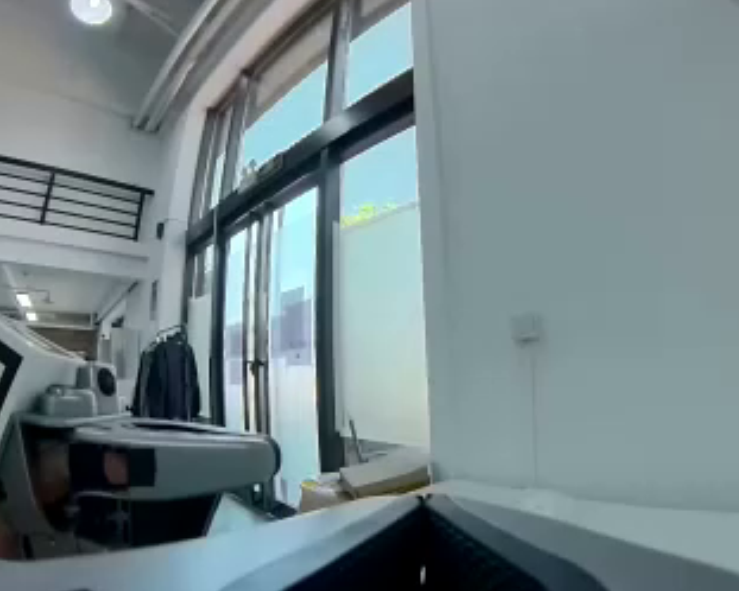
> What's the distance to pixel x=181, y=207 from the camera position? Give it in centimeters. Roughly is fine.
Approx. 424 cm.
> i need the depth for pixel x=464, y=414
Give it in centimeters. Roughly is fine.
Approx. 110 cm.
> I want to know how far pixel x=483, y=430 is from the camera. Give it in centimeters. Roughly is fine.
Approx. 104 cm.
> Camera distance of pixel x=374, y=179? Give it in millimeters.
Approx. 2090 mm.
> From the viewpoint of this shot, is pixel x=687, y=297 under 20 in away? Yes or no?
No.
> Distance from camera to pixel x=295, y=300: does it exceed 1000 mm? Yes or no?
Yes.
